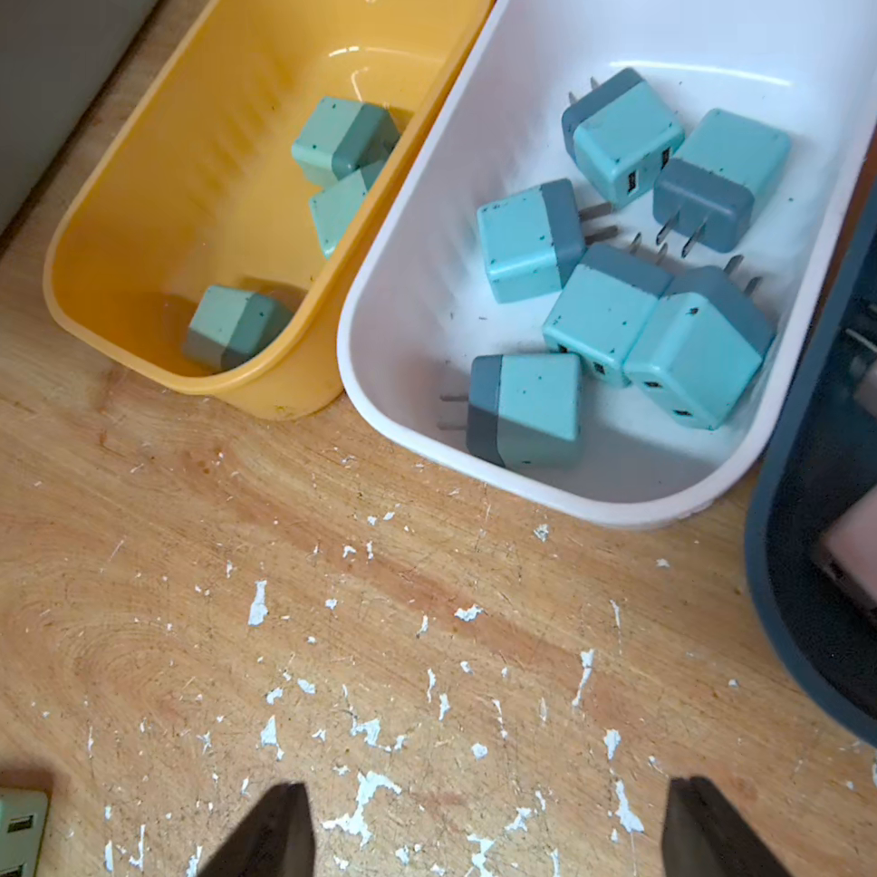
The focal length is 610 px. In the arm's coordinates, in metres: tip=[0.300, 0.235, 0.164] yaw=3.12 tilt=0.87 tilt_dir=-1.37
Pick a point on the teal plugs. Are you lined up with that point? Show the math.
Teal plugs: pixel (614, 313)
Spot straight below the gripper: (588, 765)
Error right in the picture ≈ 0.023 m
Error up in the picture ≈ 0.161 m
Picture right, in the arm's axes = (cos(yaw), sin(yaw)) = (cos(3.12), sin(3.12)) = (-1.000, 0.022)
Picture up, in the arm's axes = (-sin(yaw), cos(yaw)) = (-0.022, -1.000)
Move = error right · picture right + error up · picture up = 0.023 · (-1.000, 0.022) + 0.161 · (-0.022, -1.000) = (-0.027, -0.160) m
Target = tip + move = (0.300, 0.235) + (-0.027, -0.160) = (0.273, 0.075) m
Distance to move = √((-0.027)² + (-0.160)²) = 0.162 m
Lined up (within 0.02 m)? 0.162 ≥ 0.02, so no
